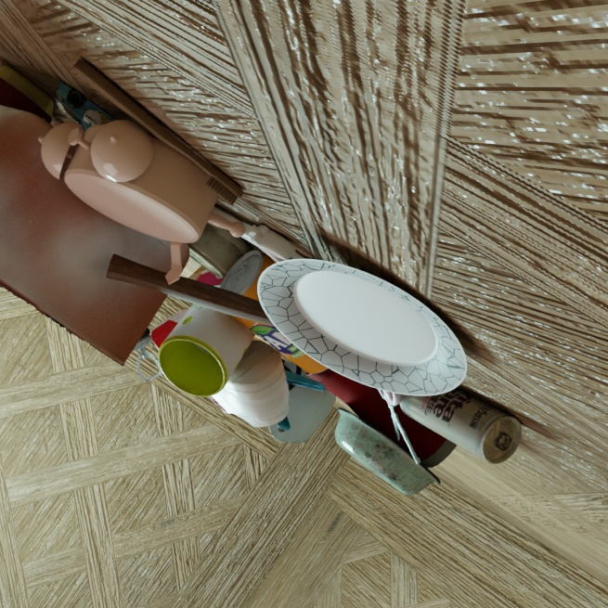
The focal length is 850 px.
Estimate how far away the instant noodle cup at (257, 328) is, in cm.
108.7
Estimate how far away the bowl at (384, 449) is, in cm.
108.5
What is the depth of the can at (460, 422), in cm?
91.2
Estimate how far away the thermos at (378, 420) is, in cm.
108.0
